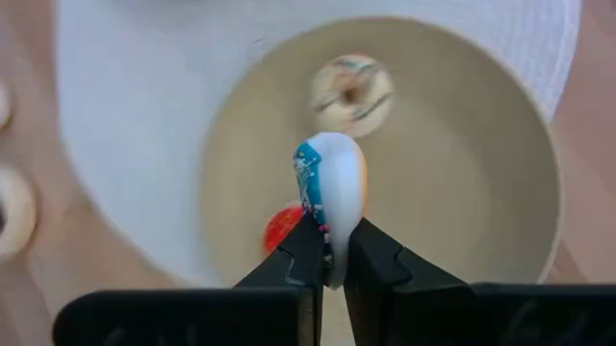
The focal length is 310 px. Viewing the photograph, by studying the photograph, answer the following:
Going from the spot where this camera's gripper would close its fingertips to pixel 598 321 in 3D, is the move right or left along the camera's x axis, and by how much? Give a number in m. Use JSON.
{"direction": "right", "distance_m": 0.023}

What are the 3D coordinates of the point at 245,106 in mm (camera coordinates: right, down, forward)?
(-37, -42, 194)

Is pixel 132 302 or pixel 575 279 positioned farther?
pixel 575 279

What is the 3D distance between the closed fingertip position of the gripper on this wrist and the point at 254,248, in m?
0.11

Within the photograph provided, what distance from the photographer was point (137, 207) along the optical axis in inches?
9.58

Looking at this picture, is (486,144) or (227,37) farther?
(227,37)

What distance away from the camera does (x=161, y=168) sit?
0.778 feet

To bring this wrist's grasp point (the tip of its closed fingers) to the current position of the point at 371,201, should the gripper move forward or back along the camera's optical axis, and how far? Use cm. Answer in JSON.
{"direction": "forward", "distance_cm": 8.2}

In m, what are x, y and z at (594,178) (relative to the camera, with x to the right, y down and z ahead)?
(0.155, 0.003, 0.167)

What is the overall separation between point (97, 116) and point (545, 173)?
31.0 cm

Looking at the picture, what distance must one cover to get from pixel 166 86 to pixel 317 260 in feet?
0.71

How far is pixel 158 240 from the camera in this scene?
0.24 metres

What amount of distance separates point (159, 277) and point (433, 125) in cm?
22.3

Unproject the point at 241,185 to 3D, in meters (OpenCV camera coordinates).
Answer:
(-0.043, 0.008, 0.206)

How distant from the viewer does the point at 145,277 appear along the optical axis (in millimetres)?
242

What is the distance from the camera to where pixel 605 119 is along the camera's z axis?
0.17 m

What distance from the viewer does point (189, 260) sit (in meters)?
0.23

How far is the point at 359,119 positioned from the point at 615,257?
0.506ft

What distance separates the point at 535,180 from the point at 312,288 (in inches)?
6.16

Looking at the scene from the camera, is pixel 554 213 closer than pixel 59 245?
Yes

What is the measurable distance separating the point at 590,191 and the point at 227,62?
23.3 centimetres

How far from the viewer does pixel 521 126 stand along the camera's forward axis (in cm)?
16.0

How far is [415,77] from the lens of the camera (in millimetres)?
175

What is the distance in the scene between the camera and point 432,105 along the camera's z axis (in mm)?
178

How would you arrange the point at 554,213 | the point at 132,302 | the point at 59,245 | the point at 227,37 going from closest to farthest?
the point at 132,302 → the point at 554,213 → the point at 227,37 → the point at 59,245

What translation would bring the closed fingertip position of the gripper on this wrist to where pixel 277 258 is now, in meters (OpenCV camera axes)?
(-0.017, 0.000, -0.039)

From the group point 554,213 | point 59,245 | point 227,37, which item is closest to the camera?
point 554,213
